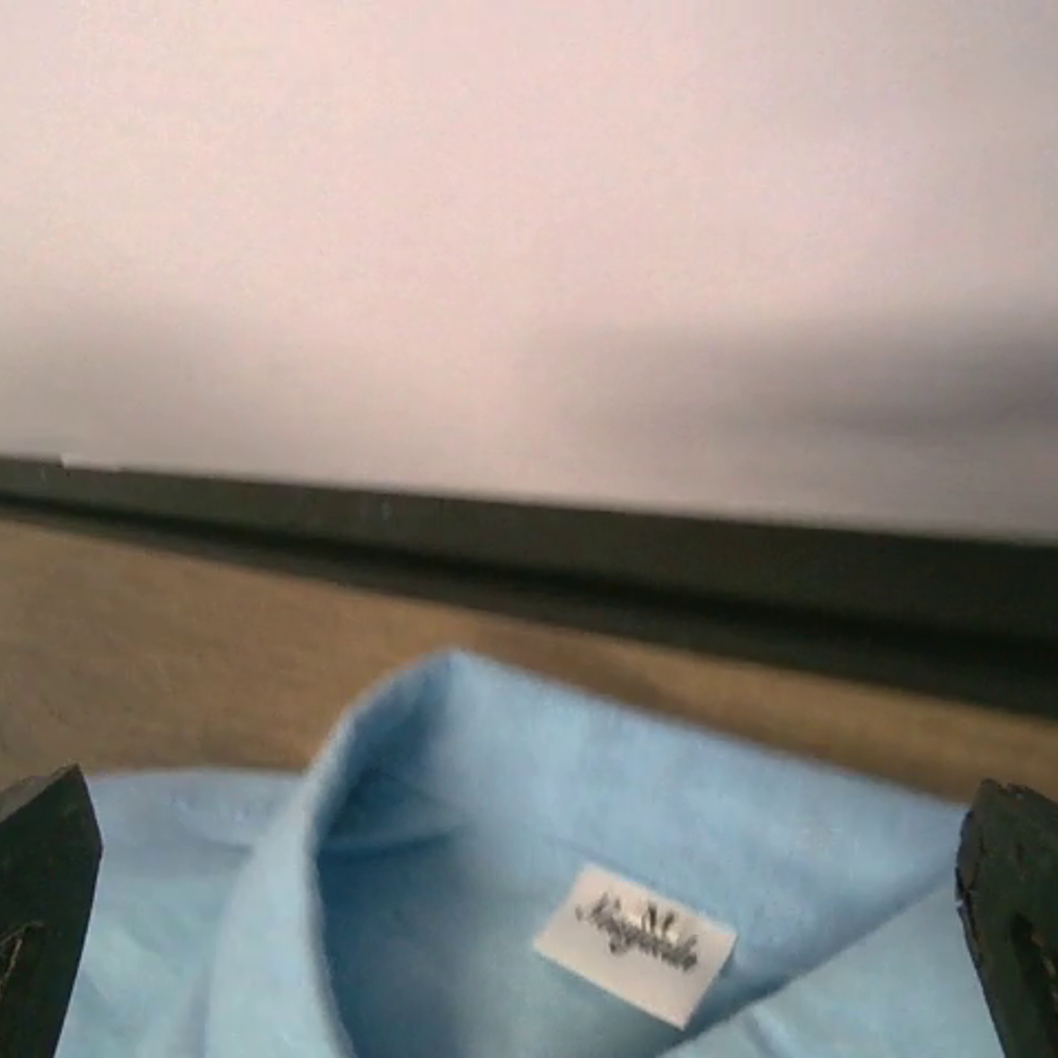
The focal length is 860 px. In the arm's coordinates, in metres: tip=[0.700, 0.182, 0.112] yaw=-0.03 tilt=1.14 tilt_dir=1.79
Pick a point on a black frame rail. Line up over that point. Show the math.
Black frame rail: pixel (569, 552)
Where the gripper would land: (777, 965)
Error right in the image: about -0.042 m
Error up in the image: about 0.107 m
Image right, in the arm's axes = (cos(yaw), sin(yaw)) = (cos(-0.03), sin(-0.03)) = (1.000, -0.030)
Image up, in the arm's axes = (-sin(yaw), cos(yaw)) = (0.030, 1.000)
Move = error right * image right + error up * image up = -0.042 * (1.000, -0.030) + 0.107 * (0.030, 1.000) = (-0.039, 0.108) m
New position = tip + move = (0.700, 0.182) + (-0.039, 0.108) = (0.661, 0.290) m
Length of the move = sqrt((-0.039)^2 + 0.108^2) = 0.115 m
Lined up to begin with (within 0.02 m)? 0.115 >= 0.02, so no
